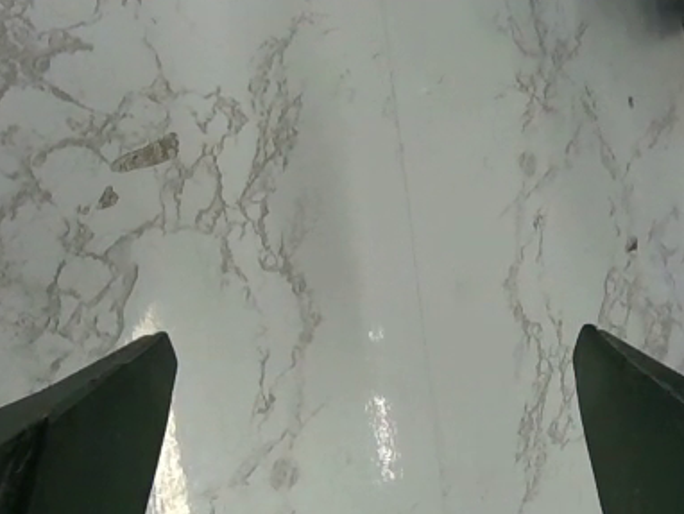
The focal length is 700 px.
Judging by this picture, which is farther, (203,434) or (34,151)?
(203,434)

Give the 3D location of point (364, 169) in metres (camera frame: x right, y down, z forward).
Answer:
(0.010, -0.038, 0.304)

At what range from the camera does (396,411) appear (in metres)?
0.312

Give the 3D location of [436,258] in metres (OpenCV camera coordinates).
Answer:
(0.044, 0.001, 0.324)

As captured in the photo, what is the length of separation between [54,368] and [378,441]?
139 millimetres

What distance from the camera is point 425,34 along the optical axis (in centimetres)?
32.1

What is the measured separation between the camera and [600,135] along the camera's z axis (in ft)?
1.274

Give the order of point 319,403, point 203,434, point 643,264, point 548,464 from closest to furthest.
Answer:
point 203,434, point 319,403, point 548,464, point 643,264

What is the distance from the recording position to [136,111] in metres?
0.252

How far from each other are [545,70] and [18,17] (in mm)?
251

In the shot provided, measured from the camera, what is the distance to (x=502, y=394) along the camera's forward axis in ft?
1.138

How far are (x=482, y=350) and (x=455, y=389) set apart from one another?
25mm

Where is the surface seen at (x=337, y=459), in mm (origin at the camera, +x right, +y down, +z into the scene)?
(-2, 85, 296)

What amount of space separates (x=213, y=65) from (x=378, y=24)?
0.081m

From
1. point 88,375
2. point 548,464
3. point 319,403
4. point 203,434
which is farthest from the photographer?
point 548,464

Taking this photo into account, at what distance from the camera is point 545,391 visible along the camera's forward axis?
1.195 feet

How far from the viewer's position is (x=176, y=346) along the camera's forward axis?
25.9 centimetres

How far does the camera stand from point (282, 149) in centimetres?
28.2

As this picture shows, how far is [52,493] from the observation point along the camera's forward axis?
0.095 m

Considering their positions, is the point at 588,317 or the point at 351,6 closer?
the point at 351,6

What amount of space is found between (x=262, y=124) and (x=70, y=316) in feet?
0.331

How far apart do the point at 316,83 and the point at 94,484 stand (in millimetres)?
213

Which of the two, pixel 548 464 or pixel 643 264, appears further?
pixel 643 264
